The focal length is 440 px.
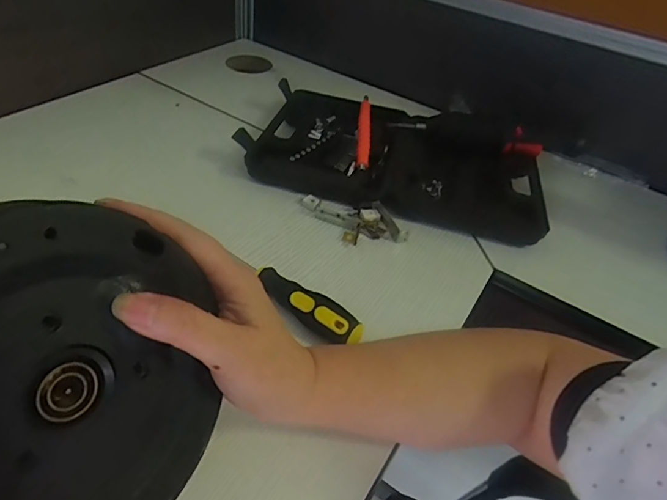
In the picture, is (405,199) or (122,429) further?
(405,199)

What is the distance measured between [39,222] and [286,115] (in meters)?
0.498

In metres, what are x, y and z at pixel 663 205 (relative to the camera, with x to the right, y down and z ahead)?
(0.427, -0.058, 0.594)

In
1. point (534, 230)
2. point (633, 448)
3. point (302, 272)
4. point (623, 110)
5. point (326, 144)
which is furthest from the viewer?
point (623, 110)

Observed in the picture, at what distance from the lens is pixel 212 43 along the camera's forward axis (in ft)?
2.742

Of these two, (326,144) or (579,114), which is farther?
(579,114)

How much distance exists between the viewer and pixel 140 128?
579 millimetres

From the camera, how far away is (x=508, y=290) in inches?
18.04

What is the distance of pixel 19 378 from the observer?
162mm

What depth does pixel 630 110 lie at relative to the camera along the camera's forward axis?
590 mm

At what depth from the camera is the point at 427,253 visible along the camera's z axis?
46.7 cm

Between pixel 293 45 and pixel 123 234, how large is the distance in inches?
31.15

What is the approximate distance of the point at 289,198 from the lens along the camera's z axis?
19.62 inches

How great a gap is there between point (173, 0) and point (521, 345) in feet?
2.588

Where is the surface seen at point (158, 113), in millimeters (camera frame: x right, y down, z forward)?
(-244, -189, 605)

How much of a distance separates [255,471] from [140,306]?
15.9 centimetres

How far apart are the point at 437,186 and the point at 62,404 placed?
17.84 inches

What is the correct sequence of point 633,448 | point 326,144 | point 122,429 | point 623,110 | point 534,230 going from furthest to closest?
point 623,110 > point 326,144 > point 534,230 > point 633,448 > point 122,429

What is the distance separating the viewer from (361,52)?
0.790m

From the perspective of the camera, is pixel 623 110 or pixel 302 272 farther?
pixel 623 110

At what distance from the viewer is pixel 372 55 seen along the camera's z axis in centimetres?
77.9

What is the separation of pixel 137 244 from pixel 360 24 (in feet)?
2.220

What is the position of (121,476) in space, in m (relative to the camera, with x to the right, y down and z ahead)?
(-0.093, 0.100, 0.191)
